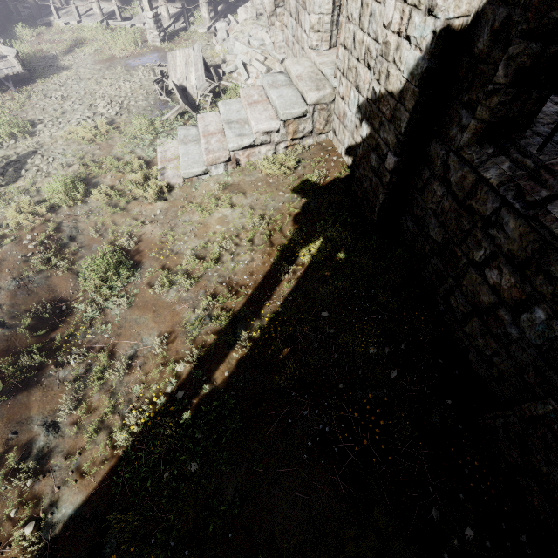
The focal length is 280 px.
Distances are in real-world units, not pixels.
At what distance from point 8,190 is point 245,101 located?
287 inches

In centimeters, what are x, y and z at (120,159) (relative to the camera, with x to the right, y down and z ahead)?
(-494, -372, 871)

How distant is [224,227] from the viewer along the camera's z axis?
7.06 meters

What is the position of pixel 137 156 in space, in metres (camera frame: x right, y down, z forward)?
(-4.47, -3.87, 8.80)

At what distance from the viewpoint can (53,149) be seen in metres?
9.17

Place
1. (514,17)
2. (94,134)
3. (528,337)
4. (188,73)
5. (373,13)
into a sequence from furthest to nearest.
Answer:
(188,73) > (94,134) > (373,13) > (528,337) > (514,17)

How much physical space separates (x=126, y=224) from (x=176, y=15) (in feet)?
51.1

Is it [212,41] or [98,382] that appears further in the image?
[212,41]

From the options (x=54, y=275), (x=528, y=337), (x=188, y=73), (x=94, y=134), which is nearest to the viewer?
(x=528, y=337)

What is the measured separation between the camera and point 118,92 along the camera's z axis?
11320 mm

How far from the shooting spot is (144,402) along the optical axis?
195 inches

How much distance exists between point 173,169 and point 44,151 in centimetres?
468

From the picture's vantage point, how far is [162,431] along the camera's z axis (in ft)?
15.1

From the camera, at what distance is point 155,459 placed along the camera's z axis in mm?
4406

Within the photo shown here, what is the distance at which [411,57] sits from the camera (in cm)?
367

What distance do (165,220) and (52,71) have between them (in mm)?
12018

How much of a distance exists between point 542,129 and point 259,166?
20.2ft

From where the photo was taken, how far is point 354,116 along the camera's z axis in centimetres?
641

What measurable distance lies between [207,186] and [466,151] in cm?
630

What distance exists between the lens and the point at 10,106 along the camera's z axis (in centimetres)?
1102

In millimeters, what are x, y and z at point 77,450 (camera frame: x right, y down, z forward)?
(-3354, 2847, 4637)

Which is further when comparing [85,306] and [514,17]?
[85,306]

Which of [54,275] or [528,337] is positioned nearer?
[528,337]
